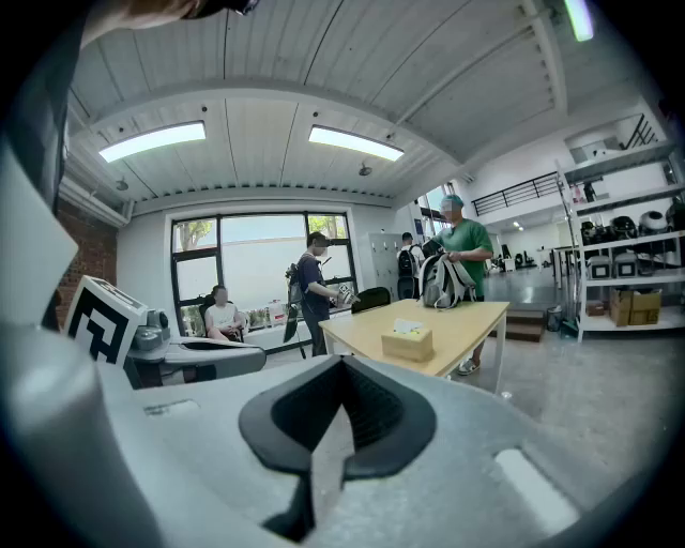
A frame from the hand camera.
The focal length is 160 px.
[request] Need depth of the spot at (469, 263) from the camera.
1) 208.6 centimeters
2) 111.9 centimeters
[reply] 2
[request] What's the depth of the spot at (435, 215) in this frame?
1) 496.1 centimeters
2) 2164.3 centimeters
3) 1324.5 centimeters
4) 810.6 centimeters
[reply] 1
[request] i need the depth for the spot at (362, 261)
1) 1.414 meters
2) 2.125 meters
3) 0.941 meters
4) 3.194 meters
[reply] 4
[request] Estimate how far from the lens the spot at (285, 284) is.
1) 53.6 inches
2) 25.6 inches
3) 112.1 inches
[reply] 3
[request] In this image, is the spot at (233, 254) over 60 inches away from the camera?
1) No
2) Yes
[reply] 2
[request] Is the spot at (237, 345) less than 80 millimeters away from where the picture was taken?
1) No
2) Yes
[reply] 1
